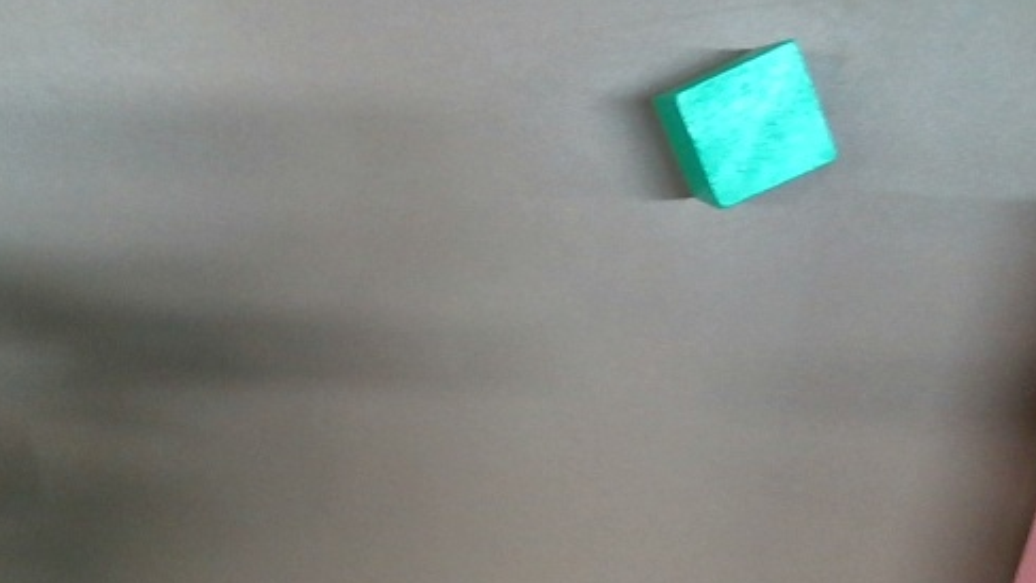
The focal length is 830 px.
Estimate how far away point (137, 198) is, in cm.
37.3
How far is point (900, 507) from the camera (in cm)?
40.4
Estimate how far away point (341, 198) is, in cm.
37.0
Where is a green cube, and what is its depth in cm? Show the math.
Pixel: (745, 126)
Endpoints: (721, 67), (774, 186)
Span in pixels = √((774 − 721)² + (186 − 67)²) = 130 px
True span ≈ 4.9 cm
Depth = focal length × true span ÷ span in pixels = 830 × 4.9 ÷ 130 = 31.3 cm
